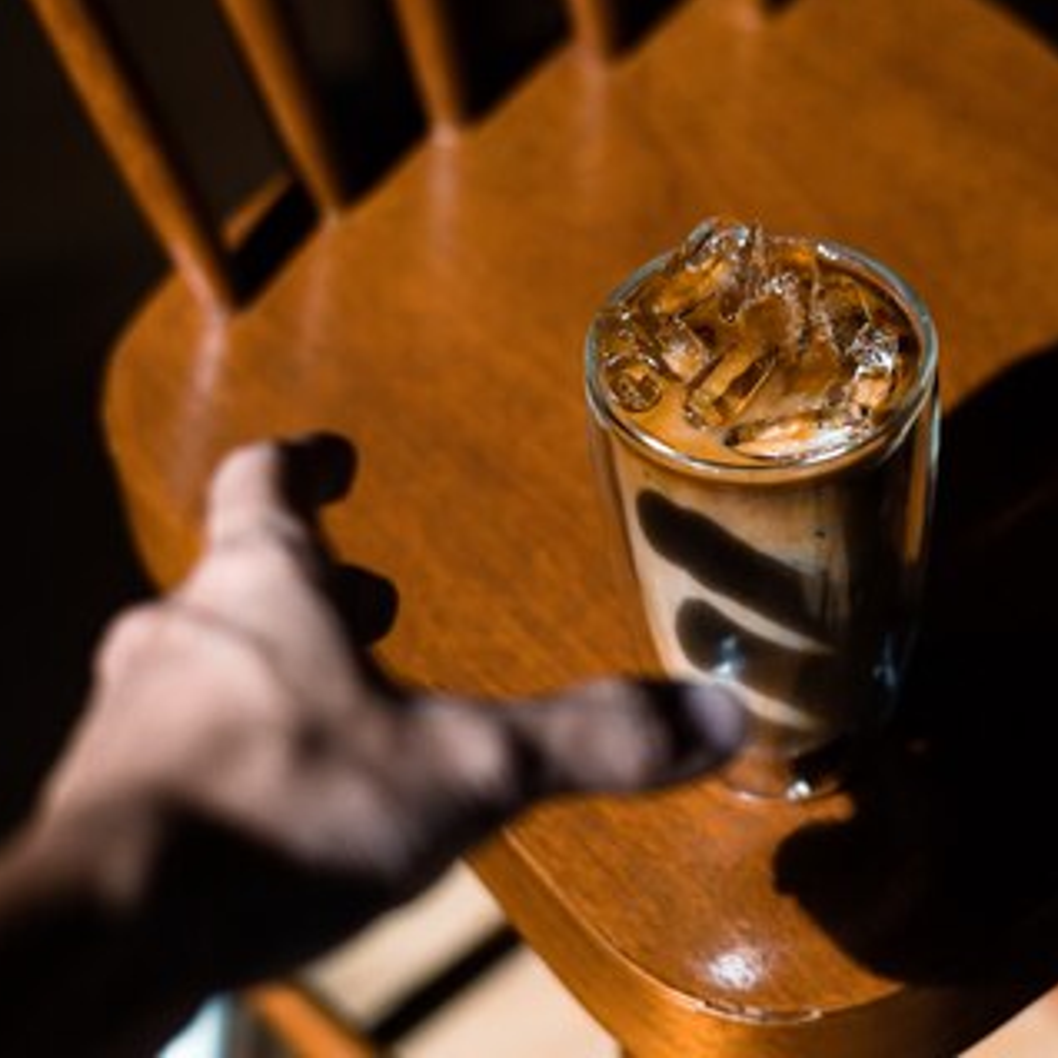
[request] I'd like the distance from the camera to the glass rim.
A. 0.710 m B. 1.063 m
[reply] A
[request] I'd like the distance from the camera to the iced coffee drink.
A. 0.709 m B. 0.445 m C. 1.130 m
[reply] A
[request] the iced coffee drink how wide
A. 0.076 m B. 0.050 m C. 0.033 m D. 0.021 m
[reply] A
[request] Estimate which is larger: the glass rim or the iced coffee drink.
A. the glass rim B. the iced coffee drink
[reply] B
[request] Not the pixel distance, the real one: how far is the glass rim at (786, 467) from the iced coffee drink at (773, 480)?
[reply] 0.004 m
